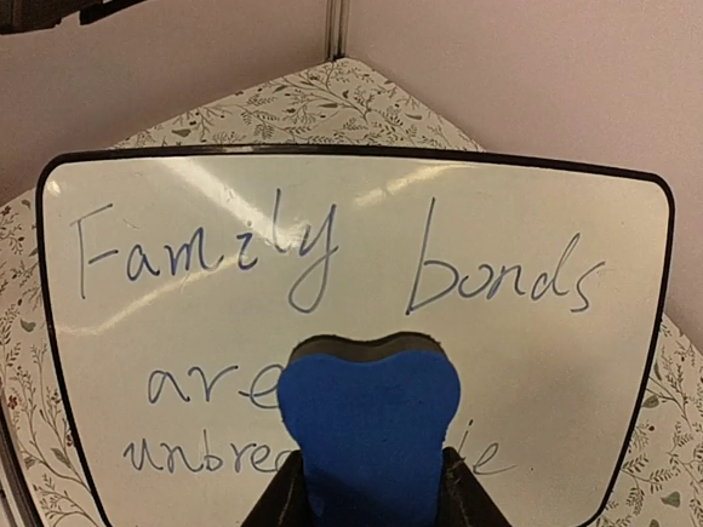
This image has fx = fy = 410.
Q: How far does point (x=621, y=505) lie from the point of view of this shot? (Unit: cm)
A: Roughly 30.3 centimeters.
Q: Is point (x=687, y=13) more than 11 centimeters from where the picture was taken? (Y/N)
A: Y
Q: distance from camera to point (x=259, y=13)? (Unit: cm)
A: Around 59.5 centimeters.
Q: What's the depth of point (x=674, y=333) in this frame? (Unit: cm)
A: Maybe 41.9 centimeters.
Q: How much farther into the scene does point (x=24, y=135) lie than point (x=38, y=305)? (Unit: cm)
A: 8.4 centimeters more distance.
